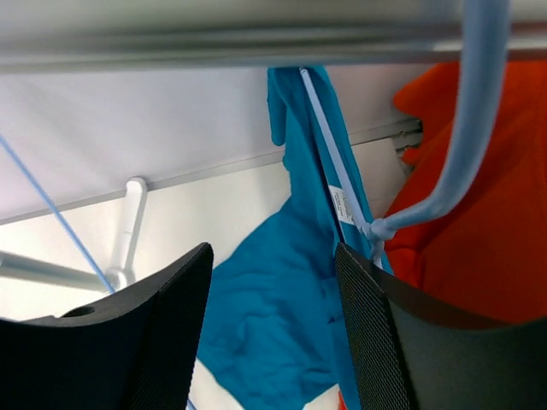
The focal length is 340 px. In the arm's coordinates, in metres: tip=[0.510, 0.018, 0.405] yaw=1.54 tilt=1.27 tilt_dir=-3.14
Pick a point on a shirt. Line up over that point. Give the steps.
Shirt: at (281, 333)
Where the gripper would land: (303, 310)
Gap right in the picture ≈ -0.032 m
Gap up in the picture ≈ -0.032 m
Picture right, in the arm's axes = (cos(yaw), sin(yaw)) = (cos(1.54), sin(1.54)) = (0.031, 1.000)
Picture up, in the arm's axes = (-sin(yaw), cos(yaw)) = (-1.000, 0.031)
Move = gap right × picture right + gap up × picture up = -0.032 × (0.031, 1.000) + (-0.032) × (-1.000, 0.031) = (0.031, -0.033) m
Target = tip + move = (0.510, 0.018) + (0.031, -0.033) = (0.541, -0.015) m
Length of the move = √(0.031² + (-0.033)²) = 0.045 m
Lined up to begin with (within 0.02 m)? 0.045 ≥ 0.02, so no
